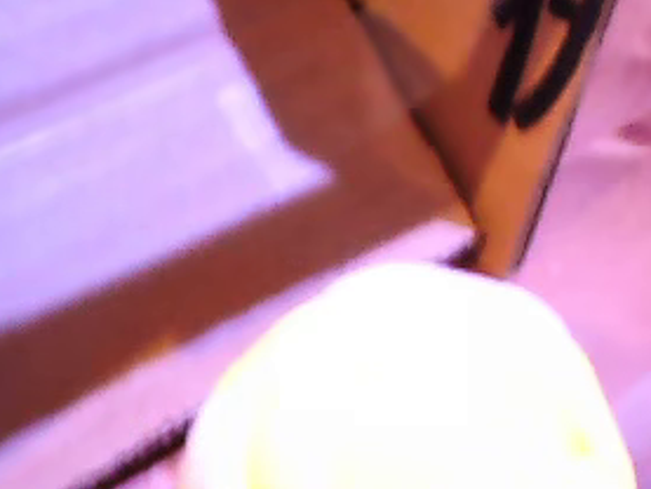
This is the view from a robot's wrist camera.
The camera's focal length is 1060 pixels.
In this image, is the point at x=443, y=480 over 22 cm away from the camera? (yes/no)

no

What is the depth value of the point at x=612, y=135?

23 cm

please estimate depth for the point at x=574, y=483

12 cm

